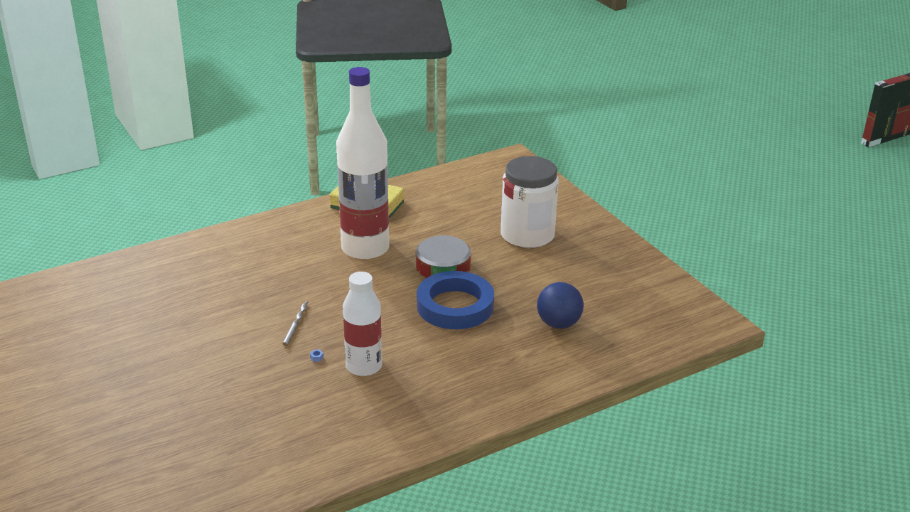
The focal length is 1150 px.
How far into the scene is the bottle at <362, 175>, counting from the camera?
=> 1.72 meters
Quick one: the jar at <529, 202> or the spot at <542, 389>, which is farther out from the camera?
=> the jar at <529, 202>
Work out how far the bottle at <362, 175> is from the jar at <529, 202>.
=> 0.26 meters
